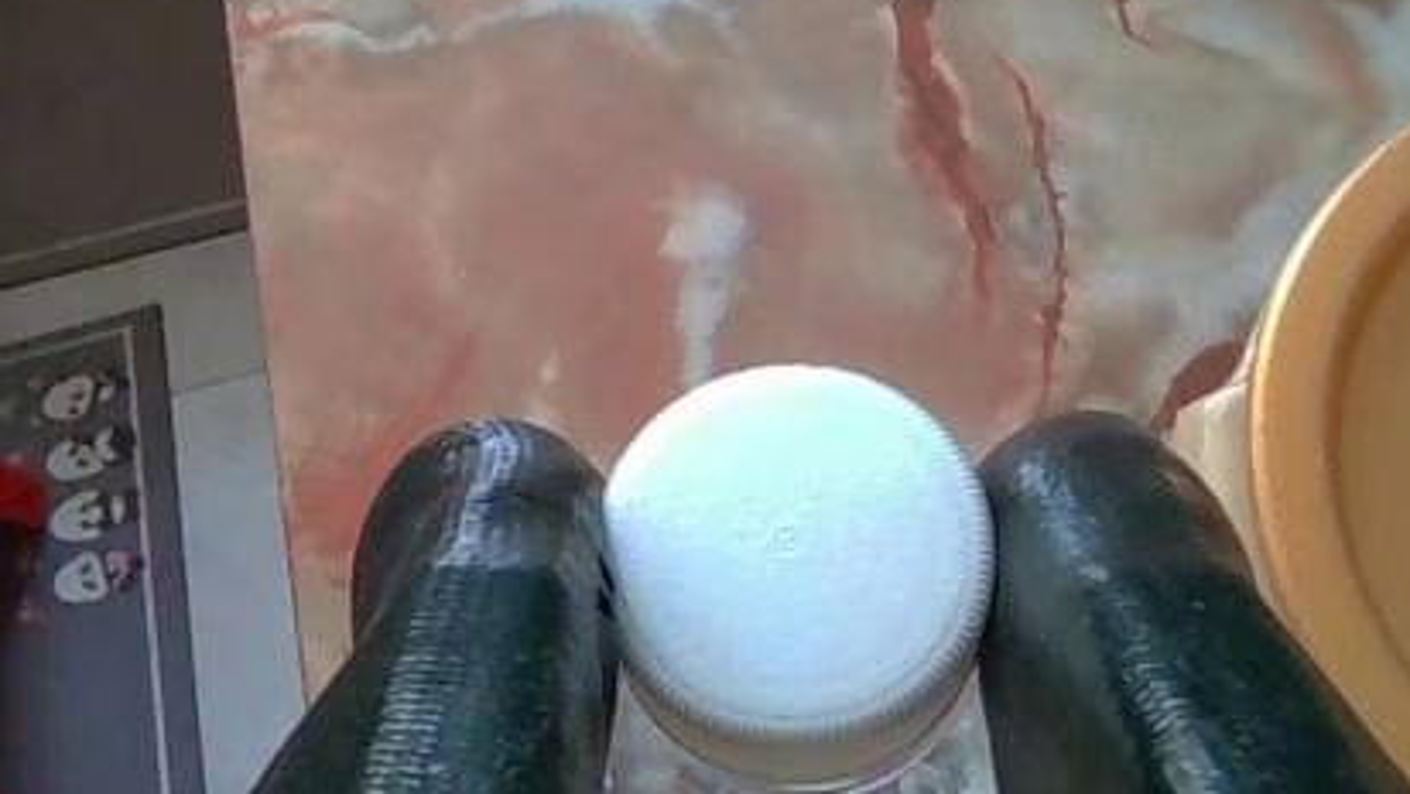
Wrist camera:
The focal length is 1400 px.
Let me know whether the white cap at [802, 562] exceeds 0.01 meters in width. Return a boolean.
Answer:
True
